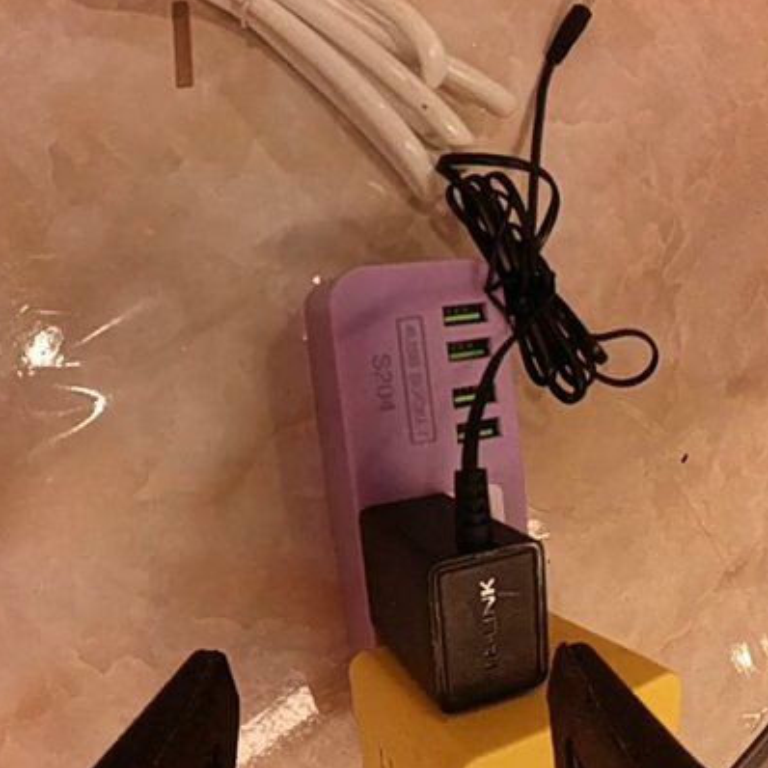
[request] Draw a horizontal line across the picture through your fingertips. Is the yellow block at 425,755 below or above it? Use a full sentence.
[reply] In the picture, the yellow block at 425,755 is below the fingertips.
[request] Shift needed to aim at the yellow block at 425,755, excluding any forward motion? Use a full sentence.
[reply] You point straight at the yellow block at 425,755 after moving 0.8cm right and 4.1cm down.
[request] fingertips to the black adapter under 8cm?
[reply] yes
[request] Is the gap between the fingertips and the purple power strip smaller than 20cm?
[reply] yes
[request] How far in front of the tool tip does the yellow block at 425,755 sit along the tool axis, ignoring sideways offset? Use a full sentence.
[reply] Ignoring sideways offset, the yellow block at 425,755 is ahead of the fingertips along the approach axis by 0.9cm.
